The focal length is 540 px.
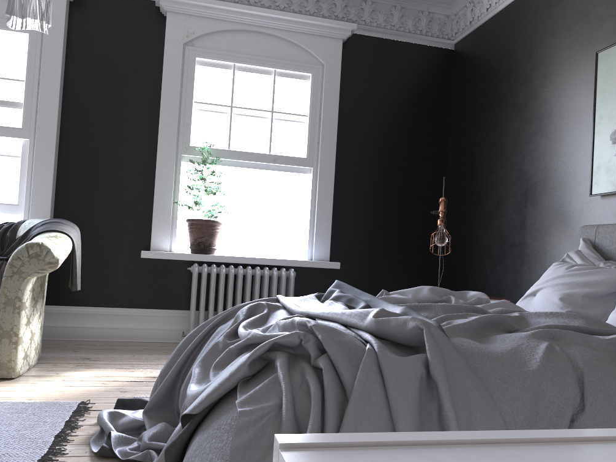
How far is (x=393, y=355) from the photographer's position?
1.64m

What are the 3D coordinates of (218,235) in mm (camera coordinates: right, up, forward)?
(-898, -43, 5418)

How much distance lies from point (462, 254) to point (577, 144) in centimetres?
189

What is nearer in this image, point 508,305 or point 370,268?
point 508,305

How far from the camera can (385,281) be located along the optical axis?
6.07 metres

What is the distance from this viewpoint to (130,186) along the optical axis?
5.47 meters

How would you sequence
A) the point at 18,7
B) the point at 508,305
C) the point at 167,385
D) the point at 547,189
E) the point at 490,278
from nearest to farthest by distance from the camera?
the point at 18,7 < the point at 167,385 < the point at 508,305 < the point at 547,189 < the point at 490,278

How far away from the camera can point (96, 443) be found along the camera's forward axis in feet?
8.36

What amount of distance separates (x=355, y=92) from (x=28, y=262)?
12.5 ft

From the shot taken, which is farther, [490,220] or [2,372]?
[490,220]

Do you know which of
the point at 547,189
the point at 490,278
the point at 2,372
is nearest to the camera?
the point at 2,372

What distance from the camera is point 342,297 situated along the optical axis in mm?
2763

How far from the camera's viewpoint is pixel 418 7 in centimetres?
618

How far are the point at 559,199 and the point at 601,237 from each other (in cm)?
75

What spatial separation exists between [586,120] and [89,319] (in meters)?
4.75

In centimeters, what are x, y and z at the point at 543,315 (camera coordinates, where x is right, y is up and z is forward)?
(116, -42, 267)

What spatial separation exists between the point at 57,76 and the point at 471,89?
422cm

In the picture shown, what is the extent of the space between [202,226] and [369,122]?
2.23m

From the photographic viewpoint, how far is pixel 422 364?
162 centimetres

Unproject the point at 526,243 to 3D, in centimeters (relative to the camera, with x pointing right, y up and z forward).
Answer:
(192, -11, 475)

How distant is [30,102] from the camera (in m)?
5.18

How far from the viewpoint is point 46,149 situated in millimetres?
5170

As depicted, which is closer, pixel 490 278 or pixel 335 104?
pixel 490 278
